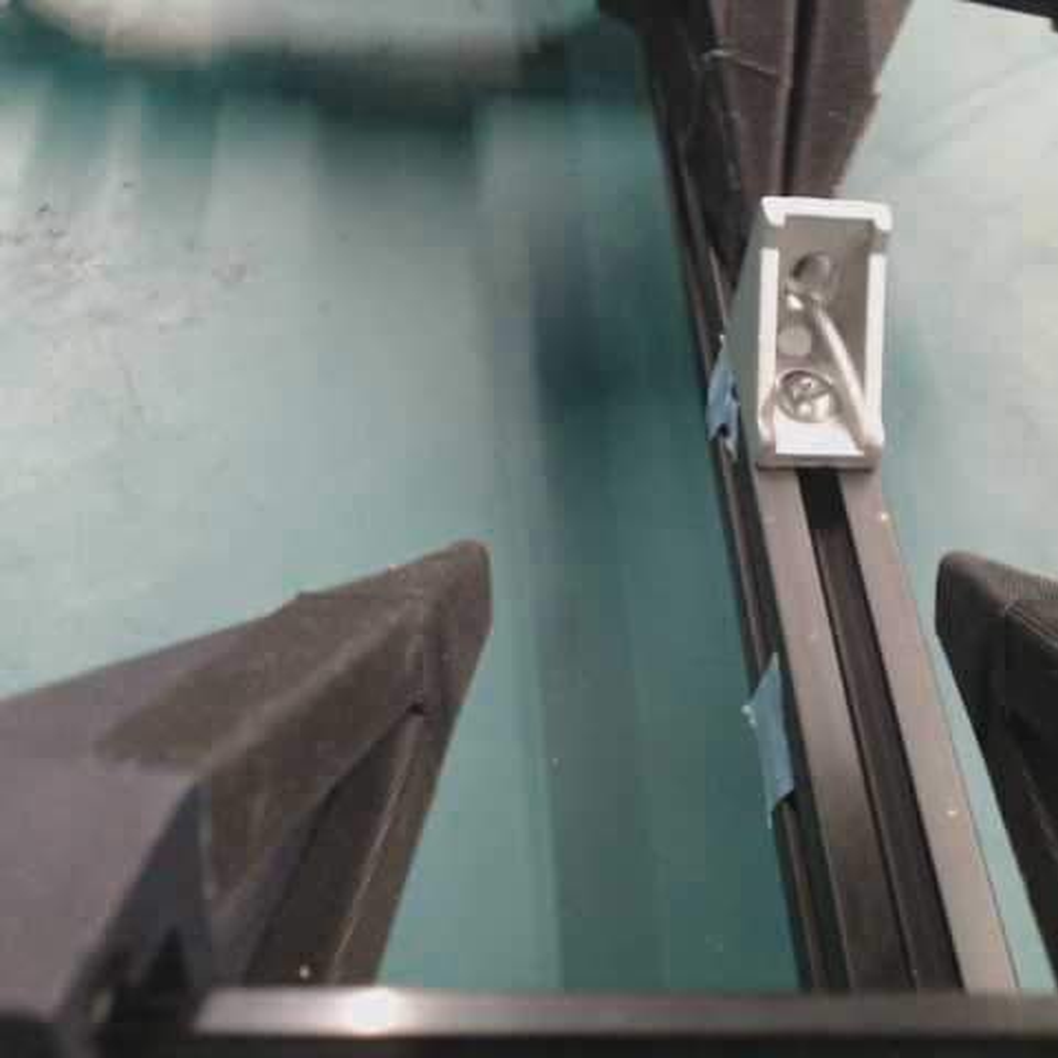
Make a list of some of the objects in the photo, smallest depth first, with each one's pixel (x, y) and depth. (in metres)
- blue tape piece: [763, 710], 0.189 m
- silver metal bracket: [805, 331], 0.213 m
- blue tape piece: [724, 406], 0.221 m

